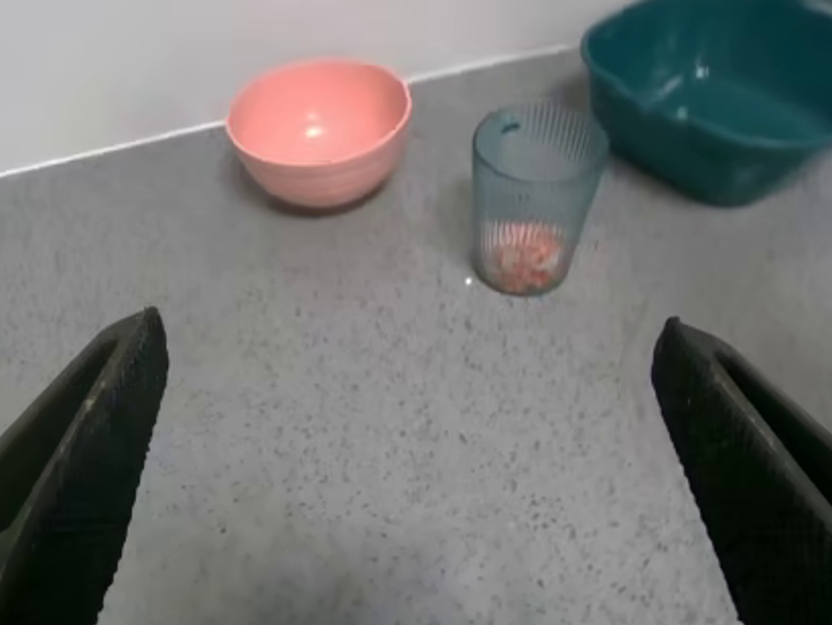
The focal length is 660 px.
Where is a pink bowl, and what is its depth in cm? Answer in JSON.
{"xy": [319, 112], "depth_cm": 57.4}
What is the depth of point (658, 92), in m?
0.596
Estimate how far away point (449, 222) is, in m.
0.532
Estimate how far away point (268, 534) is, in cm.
38.7
